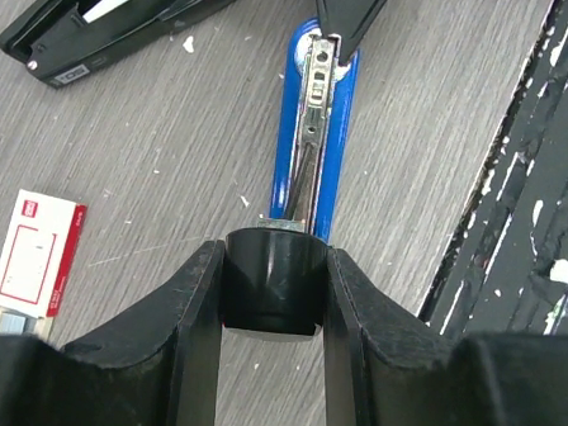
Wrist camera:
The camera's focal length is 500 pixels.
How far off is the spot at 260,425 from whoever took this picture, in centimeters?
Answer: About 27.4 cm.
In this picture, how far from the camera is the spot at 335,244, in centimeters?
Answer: About 28.3 cm.
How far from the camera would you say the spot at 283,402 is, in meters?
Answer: About 0.275 m.
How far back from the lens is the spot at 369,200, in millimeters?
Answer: About 283 mm.
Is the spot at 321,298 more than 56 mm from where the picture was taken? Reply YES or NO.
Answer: YES.
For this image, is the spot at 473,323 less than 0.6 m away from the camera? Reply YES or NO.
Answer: YES.
